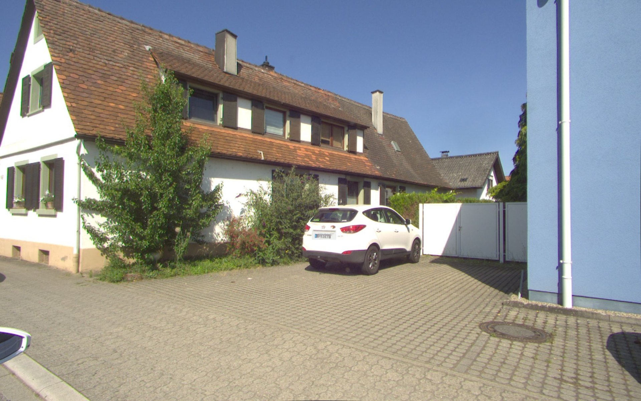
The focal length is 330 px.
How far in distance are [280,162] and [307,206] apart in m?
1.88

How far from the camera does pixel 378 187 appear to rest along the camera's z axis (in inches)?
600

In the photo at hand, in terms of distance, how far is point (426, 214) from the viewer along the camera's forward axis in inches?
475

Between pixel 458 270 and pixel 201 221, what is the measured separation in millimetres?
6836

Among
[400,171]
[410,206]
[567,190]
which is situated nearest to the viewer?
[567,190]

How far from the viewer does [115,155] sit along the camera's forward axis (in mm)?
8211

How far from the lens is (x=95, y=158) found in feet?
25.9

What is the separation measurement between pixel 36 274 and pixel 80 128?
3.34 meters

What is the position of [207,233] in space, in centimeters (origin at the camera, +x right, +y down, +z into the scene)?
(-336, 78, 975)

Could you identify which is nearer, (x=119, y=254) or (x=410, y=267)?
(x=119, y=254)

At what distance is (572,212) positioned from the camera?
526 centimetres

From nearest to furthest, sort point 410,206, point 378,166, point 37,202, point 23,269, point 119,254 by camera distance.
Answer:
1. point 119,254
2. point 23,269
3. point 37,202
4. point 410,206
5. point 378,166

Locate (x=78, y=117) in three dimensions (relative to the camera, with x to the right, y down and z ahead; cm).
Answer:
(-580, -206, 783)

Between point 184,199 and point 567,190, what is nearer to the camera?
point 567,190

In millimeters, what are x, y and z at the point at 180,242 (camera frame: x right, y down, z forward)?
(-3411, 842, 7949)

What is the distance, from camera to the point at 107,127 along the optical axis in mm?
8057

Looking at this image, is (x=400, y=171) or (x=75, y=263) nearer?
(x=75, y=263)

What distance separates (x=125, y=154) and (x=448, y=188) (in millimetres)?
16655

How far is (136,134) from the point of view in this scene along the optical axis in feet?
25.3

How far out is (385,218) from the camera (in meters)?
8.63

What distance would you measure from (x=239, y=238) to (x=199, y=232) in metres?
1.11

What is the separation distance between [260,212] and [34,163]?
21.8 feet

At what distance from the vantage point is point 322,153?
13492 millimetres
